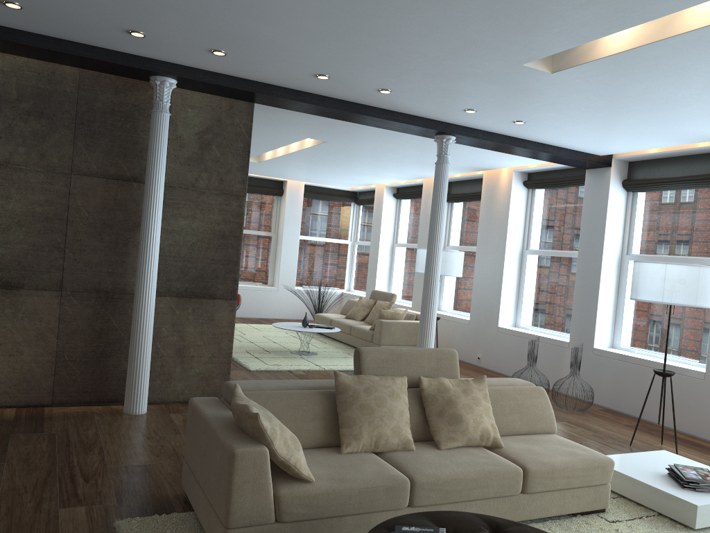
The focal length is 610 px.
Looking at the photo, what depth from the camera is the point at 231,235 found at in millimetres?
5888

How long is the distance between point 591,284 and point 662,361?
128cm

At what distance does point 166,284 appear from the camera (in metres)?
5.64

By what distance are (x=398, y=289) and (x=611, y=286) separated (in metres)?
5.35

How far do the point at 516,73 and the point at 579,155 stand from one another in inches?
119

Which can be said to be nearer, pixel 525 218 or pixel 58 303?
pixel 58 303

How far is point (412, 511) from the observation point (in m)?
3.31

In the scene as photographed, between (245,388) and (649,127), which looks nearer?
(245,388)

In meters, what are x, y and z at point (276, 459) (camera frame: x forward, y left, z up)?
(2.99, 0.38, -0.94)

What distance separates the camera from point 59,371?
5289mm

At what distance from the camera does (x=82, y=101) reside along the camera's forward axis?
525 centimetres

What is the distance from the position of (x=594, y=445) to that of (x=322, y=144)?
505cm

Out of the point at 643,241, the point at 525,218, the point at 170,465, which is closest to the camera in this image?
the point at 170,465

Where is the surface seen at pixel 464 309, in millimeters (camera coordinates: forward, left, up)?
(10435, -1865, -724)

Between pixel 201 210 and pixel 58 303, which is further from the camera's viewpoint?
pixel 201 210

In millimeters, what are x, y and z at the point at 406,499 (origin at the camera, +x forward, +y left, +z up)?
(3280, -276, -1241)

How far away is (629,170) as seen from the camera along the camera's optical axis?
24.9 feet

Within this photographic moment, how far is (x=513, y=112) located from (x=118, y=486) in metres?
4.50

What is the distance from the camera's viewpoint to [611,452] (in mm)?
5452

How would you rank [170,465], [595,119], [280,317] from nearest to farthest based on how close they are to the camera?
[170,465] → [595,119] → [280,317]

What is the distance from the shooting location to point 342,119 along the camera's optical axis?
20.4 ft

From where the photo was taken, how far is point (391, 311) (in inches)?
373

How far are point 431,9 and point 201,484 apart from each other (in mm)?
2958
